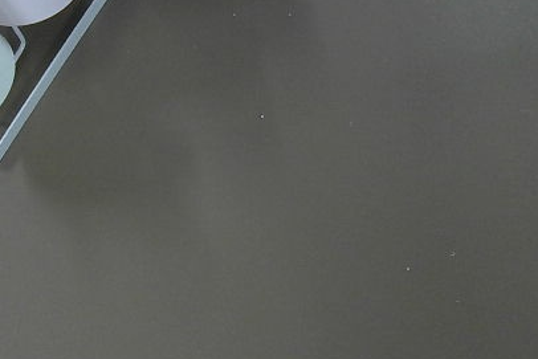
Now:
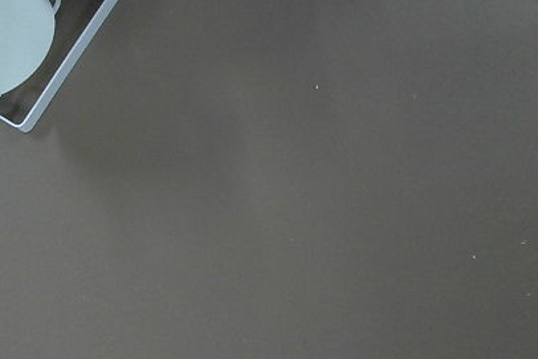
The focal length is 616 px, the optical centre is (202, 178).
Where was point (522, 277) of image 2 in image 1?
[453, 287]
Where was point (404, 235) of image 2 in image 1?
[345, 251]
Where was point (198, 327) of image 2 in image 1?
[156, 342]
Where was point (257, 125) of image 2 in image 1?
[209, 153]
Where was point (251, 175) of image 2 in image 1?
[203, 199]
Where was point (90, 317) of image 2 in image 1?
[56, 335]
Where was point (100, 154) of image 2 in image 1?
[63, 183]
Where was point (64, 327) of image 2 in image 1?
[32, 346]
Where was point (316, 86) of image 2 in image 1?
[262, 116]
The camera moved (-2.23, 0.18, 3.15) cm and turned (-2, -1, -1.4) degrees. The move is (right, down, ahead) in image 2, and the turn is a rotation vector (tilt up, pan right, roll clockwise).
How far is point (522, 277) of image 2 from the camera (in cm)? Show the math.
In image 1: (453, 287)
Lens distortion: small
Corrected for the turn = (453, 287) rotated by (2, 1, 1.4) degrees = (462, 272)
Disparity in x = 462 - 522 = -60 px
Pixels from centre = 462 - 202 = 260 px
Depth = (focal length * move right - pixels from centre * move ahead) / disparity = (616 * (-2.23) - 260 * 3.15) / (-60) = (-1373.68 - 819) / (-60) = -2192.68 / (-60) = 36.5 cm
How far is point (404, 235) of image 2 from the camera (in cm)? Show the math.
In image 1: (345, 251)
Lens distortion: small
Corrected for the turn = (345, 251) rotated by (2, 1, 1.4) degrees = (354, 233)
Disparity in x = 354 - 404 = -50 px
Pixels from centre = 354 - 202 = 152 px
Depth = (focal length * move right - pixels from centre * move ahead) / disparity = (616 * (-2.23) - 152 * 3.15) / (-50) = (-1373.68 - 478.8) / (-50) = -1852.48 / (-50) = 37.0 cm
